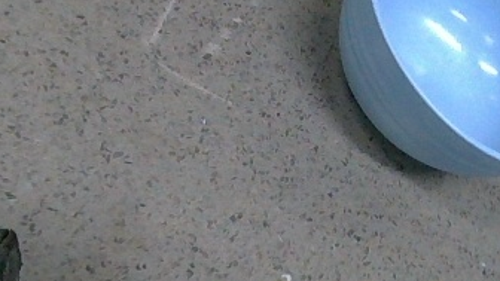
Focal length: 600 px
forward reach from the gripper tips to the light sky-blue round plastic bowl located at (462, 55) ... 23.0cm
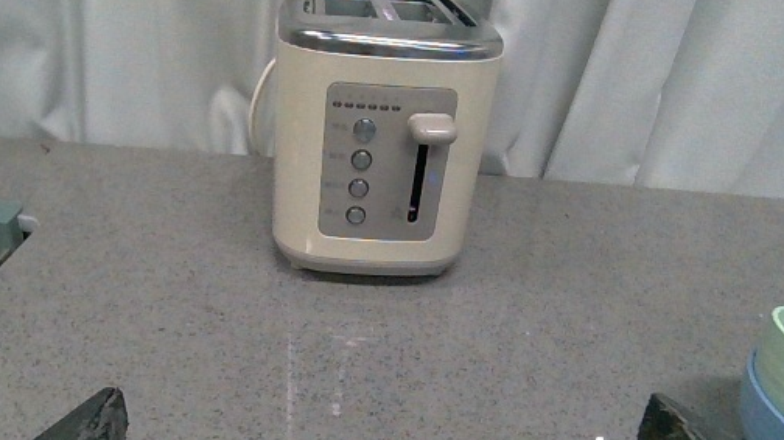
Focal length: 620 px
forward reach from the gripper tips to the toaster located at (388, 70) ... 33.3cm
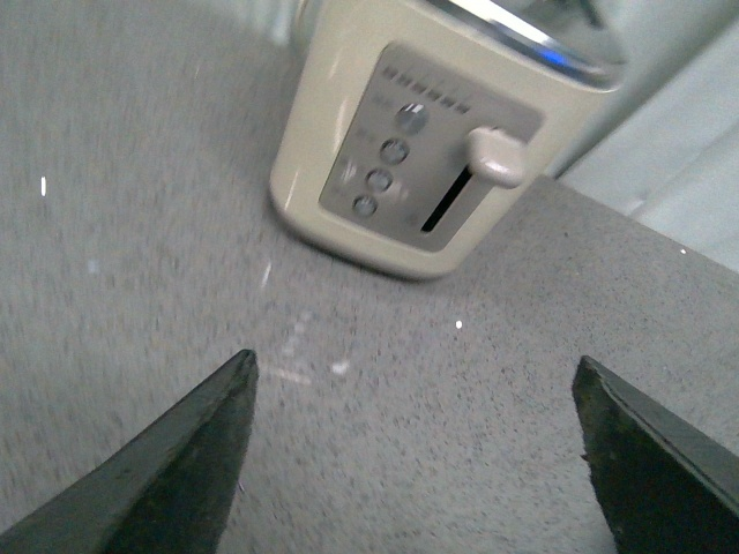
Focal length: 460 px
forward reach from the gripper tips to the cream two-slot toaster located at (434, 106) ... 15.0cm
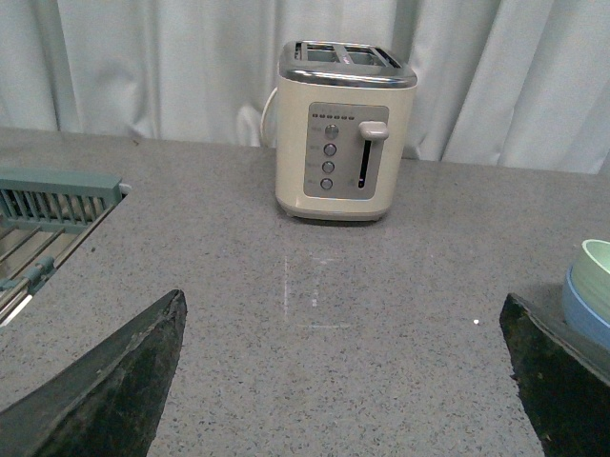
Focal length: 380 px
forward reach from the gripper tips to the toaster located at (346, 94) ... 33.2cm
